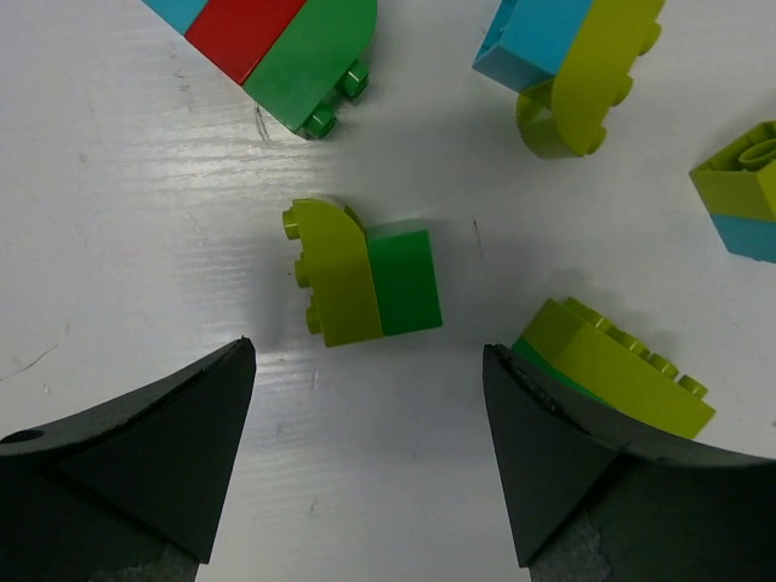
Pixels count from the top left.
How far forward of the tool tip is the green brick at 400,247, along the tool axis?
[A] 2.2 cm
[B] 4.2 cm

A

